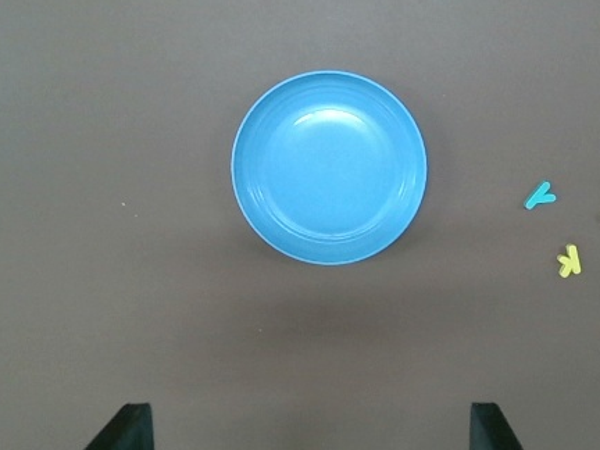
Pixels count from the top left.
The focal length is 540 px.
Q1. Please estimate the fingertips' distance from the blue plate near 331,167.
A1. 0.414 m

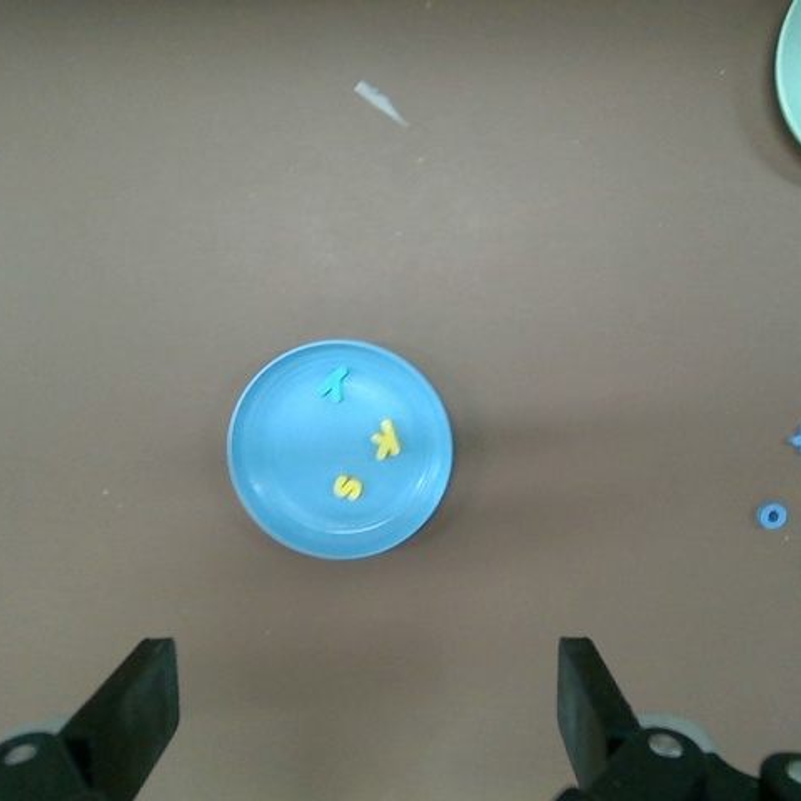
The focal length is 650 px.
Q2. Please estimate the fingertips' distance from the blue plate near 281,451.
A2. 0.438 m

